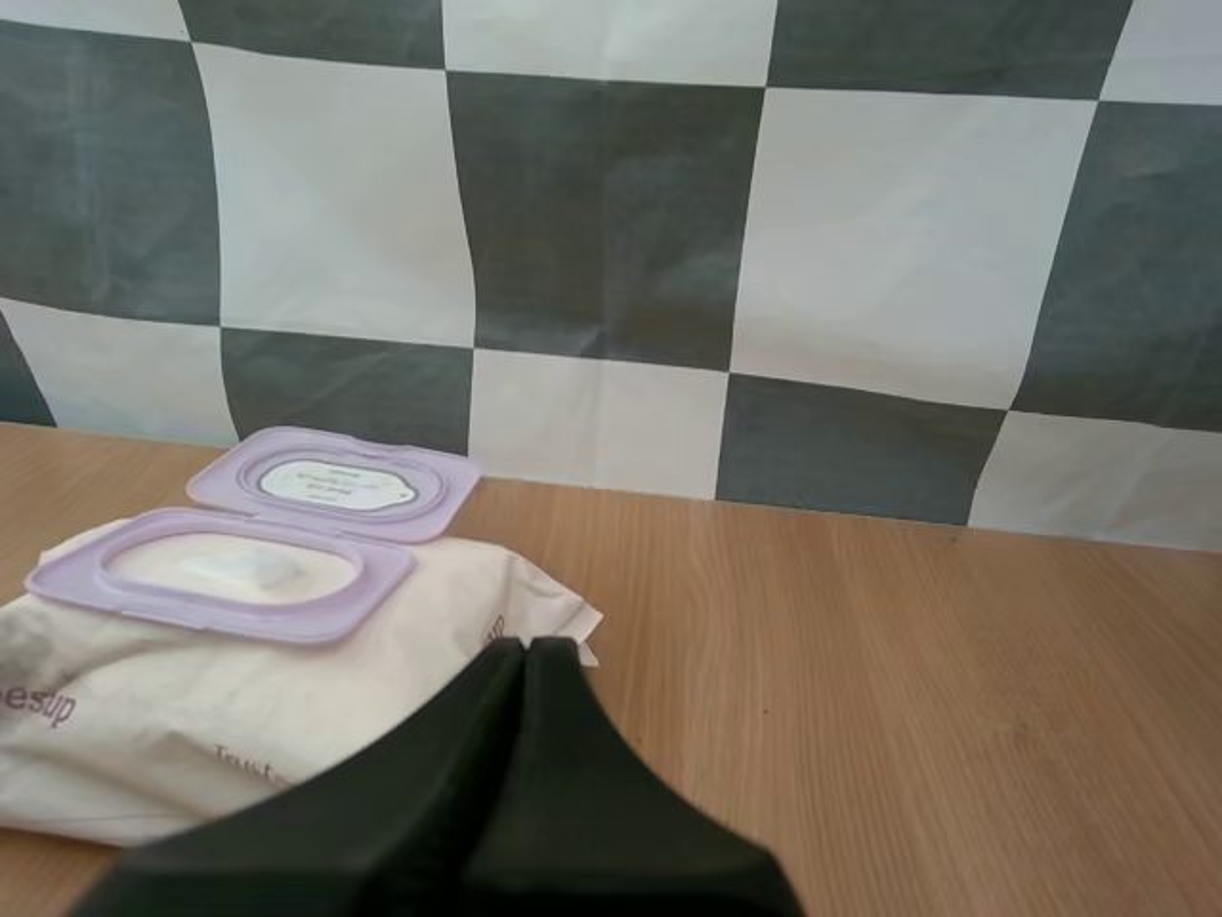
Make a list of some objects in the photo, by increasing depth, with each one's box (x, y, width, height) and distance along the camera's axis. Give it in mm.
- white wet wipes pack: [0, 531, 601, 313]; 214 mm
- black and white checkered cloth: [0, 0, 1222, 548]; 384 mm

